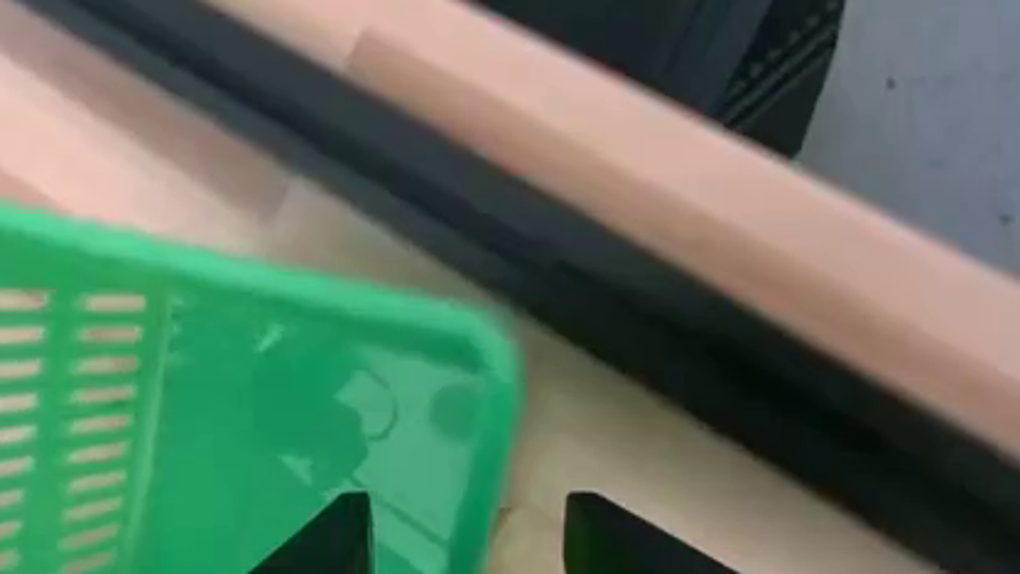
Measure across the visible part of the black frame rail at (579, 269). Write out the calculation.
True span ~ 2.1 cm
Edges: (548, 325), (604, 227)
Apparent span = sqrt((604 - 548)**2 + (325 - 227)**2) = 113 px
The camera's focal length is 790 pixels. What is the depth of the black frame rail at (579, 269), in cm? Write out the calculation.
Depth = focal length * true span / apparent span = 790 * 2.1 / 113 = 14.7 cm
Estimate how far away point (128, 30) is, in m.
0.182
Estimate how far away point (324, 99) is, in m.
0.163
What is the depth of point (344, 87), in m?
0.163
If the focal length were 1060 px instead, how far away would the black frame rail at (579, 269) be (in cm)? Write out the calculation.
Depth = focal length * true span / apparent span = 1060 * 2.1 / 113 = 19.7 cm
